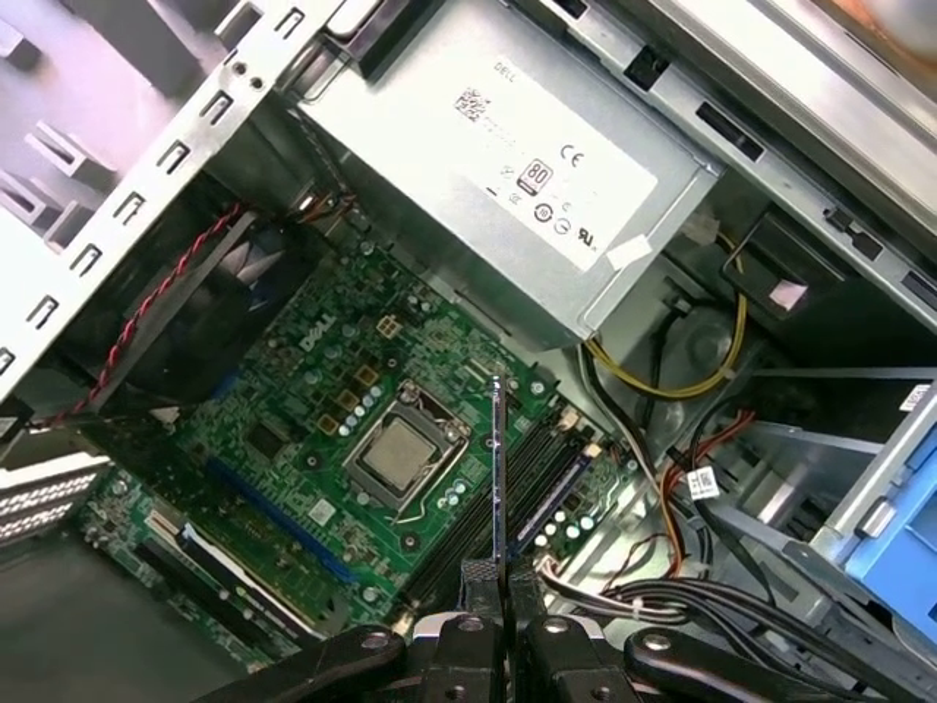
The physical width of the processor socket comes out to 65 mm.
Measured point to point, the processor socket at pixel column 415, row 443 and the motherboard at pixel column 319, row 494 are 65 mm apart.
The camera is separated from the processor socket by 339 mm.
